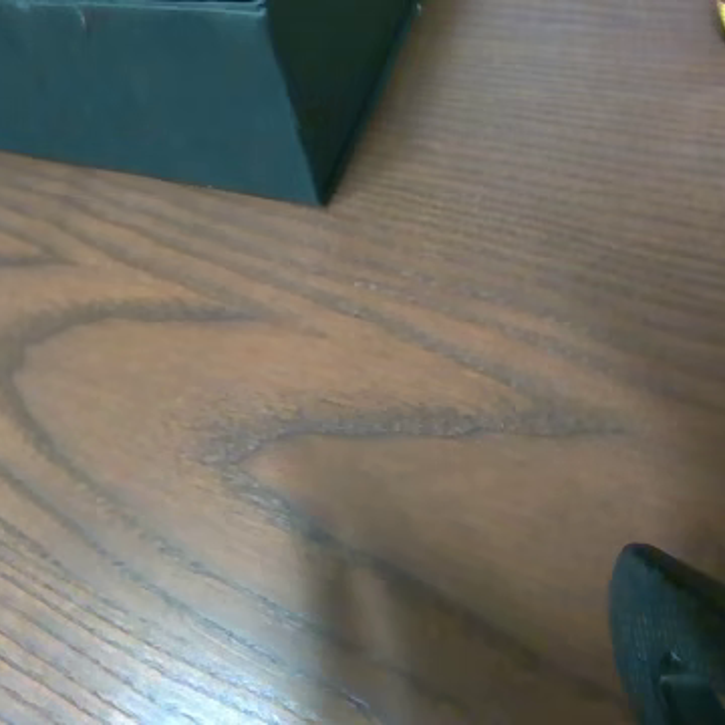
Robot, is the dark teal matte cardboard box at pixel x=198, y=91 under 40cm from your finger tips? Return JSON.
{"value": true}
